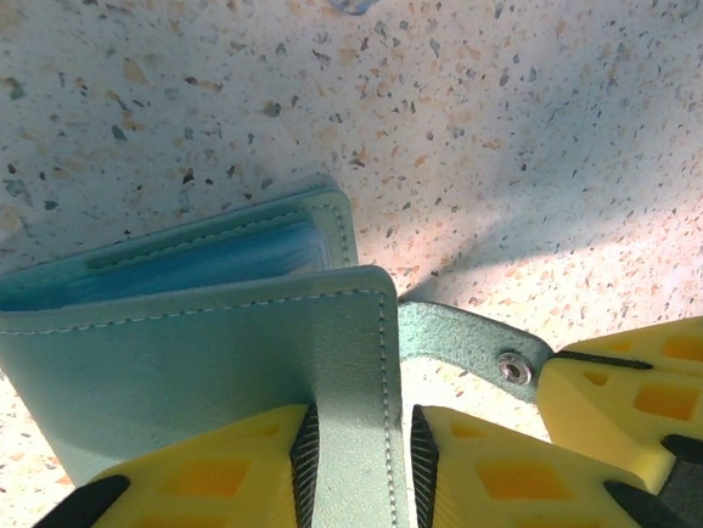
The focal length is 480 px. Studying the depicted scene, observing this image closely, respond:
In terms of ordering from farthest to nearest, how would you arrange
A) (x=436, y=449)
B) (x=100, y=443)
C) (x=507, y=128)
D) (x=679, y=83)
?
(x=679, y=83) > (x=507, y=128) > (x=100, y=443) > (x=436, y=449)

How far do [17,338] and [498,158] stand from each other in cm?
12.0

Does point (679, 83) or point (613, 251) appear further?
point (613, 251)

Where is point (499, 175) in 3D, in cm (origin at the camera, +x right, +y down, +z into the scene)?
(4.3, -2.5, 13.5)

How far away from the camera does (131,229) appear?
100 mm

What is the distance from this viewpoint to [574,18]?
124 millimetres

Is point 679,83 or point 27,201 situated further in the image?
point 679,83

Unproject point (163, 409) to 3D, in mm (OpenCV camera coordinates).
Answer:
(-36, 28, 92)

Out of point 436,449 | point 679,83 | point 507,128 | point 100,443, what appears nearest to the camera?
point 436,449

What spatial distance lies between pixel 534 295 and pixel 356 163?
0.283 ft

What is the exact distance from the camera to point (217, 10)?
9.0cm

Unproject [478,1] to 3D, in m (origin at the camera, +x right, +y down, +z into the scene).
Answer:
(0.030, -0.063, 0.111)

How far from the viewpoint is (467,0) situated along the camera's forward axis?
0.359 ft

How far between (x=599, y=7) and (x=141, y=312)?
0.138 m

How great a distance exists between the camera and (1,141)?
0.084m

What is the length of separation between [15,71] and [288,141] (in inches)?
2.00

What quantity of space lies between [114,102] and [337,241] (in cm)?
5.5

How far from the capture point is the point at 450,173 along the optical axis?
0.420 feet

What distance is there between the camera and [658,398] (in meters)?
0.097

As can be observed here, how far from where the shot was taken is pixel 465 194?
5.22 inches

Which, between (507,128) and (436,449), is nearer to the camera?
(436,449)

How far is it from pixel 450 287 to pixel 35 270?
0.106 meters

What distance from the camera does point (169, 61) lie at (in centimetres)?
9.0
